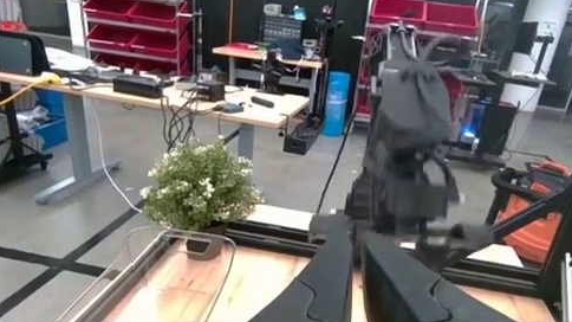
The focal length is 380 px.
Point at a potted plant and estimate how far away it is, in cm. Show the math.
Position in the image: (202, 194)
Edge pixels: (153, 179), (258, 193)
Apparent size = sqrt((258 - 153)**2 + (193 - 179)**2) = 106 px
Physical size ~ 17.8 cm
Distance from the camera = focal length * physical size / apparent size = 380 * 17.8 / 106 = 63.8 cm
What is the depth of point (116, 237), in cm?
218.2
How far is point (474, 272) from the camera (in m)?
0.751
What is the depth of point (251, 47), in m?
4.360
